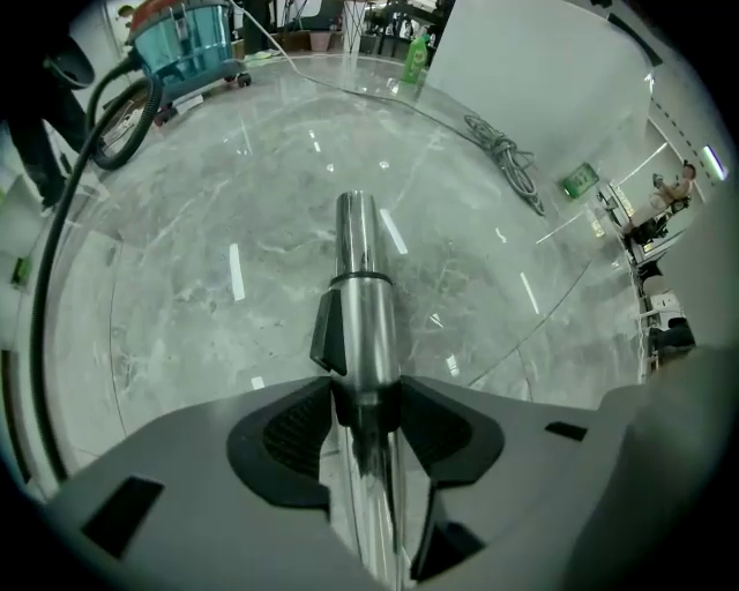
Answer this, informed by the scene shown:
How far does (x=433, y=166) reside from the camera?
0.213 metres

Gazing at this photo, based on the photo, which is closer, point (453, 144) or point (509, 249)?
point (509, 249)

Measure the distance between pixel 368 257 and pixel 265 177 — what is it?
17.1cm

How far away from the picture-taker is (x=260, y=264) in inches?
5.13

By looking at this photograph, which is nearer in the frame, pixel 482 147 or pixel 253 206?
pixel 253 206

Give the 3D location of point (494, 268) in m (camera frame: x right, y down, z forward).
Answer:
(0.142, -0.029, 0.172)

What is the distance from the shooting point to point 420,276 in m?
0.151

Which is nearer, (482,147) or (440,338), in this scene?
(440,338)

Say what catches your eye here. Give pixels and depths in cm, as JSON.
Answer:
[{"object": "vacuum wand", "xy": [356, 249], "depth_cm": 10.3}]

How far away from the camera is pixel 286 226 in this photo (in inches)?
5.70

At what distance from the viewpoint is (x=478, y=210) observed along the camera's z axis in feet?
0.653

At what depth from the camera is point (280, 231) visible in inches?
5.60

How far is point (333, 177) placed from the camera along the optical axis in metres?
0.172

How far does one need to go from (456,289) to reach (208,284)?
22.0 centimetres

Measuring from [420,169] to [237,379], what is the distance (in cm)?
30.3

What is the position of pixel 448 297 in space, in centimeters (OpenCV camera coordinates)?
(7.2, 0.3, 15.0)

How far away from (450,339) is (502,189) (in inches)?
11.64

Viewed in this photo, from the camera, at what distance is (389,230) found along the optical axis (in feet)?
0.528
